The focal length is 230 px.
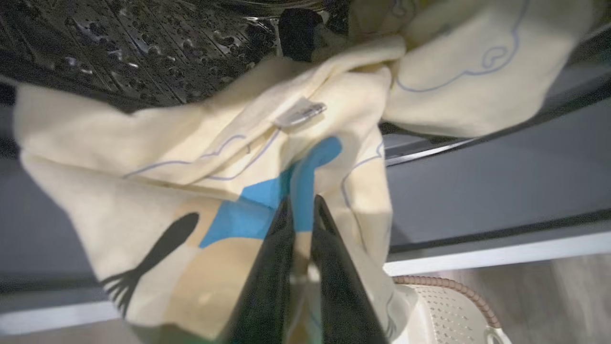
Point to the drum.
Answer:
(119,42)

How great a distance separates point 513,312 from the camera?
15.43 inches

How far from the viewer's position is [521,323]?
383 millimetres

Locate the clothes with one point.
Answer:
[142, 143]
